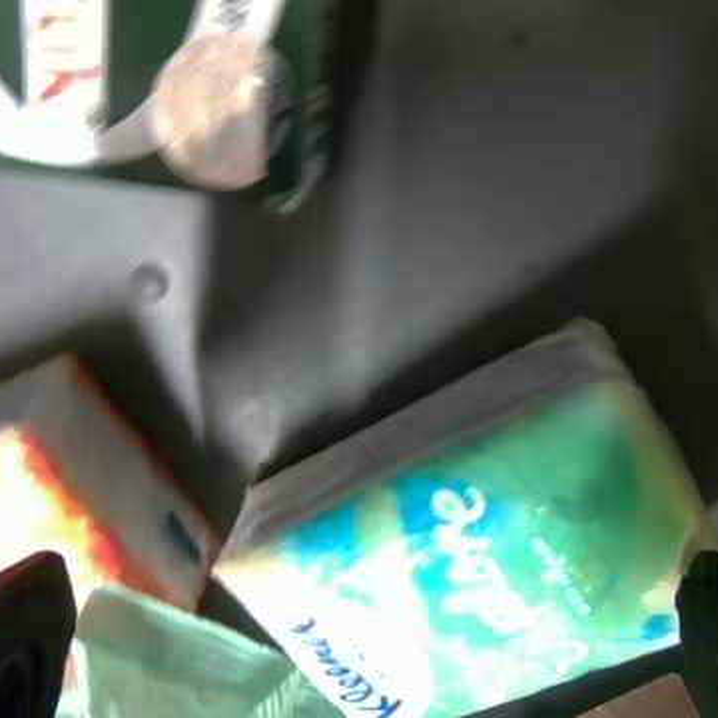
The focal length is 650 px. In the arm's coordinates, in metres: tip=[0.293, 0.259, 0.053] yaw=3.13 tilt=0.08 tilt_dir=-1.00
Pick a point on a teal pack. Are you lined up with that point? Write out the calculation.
Teal pack: at (477, 579)
Where the gripper would land: (365, 569)
Gap right in the image ≈ 0.017 m
Gap up in the image ≈ 0.000 m
Image right, in the arm's axes = (cos(yaw), sin(yaw)) = (cos(3.13), sin(3.13)) = (-1.000, 0.012)
Image up, in the arm's axes = (-sin(yaw), cos(yaw)) = (-0.012, -1.000)
Move = gap right · image right + gap up · image up = 0.017 · (-1.000, 0.012) + 0.000 · (-0.012, -1.000) = (-0.017, 0.000) m
New position = tip + move = (0.293, 0.259) + (-0.017, 0.000) = (0.276, 0.259) m
Distance to move = √((-0.017)² + 0.000²) = 0.017 m
Lined up (within 0.02 m)? 0.017 < 0.02, so yes
